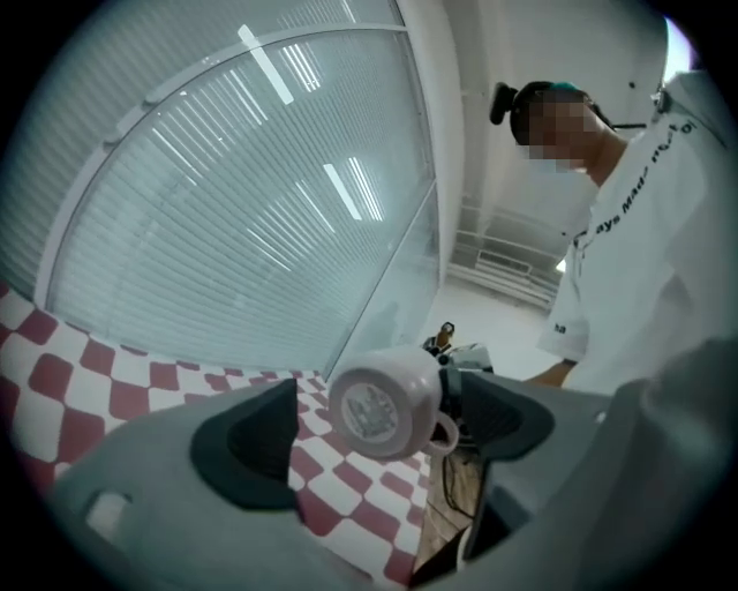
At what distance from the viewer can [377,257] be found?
3.348 feet

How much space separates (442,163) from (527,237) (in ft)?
7.60

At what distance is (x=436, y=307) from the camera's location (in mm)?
3511

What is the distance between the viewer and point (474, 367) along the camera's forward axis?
0.23 m

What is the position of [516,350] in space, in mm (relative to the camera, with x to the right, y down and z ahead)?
(2857, 1131, 2832)

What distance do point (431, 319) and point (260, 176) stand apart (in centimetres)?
348.5

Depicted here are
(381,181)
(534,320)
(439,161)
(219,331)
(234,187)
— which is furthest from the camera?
(534,320)

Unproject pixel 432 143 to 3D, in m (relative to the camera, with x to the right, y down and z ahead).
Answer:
(0.465, -1.184, 1.074)

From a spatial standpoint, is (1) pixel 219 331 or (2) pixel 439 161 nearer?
(1) pixel 219 331

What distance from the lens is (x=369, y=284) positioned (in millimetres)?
1049

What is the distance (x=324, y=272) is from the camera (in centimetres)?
69.8

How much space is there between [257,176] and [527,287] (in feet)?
13.38

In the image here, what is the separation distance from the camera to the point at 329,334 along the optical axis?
863 millimetres

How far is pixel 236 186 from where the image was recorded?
312 mm

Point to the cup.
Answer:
(379, 404)

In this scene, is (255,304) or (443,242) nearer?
(255,304)

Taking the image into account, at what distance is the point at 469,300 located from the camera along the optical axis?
11.408ft

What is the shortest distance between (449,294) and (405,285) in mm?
2435
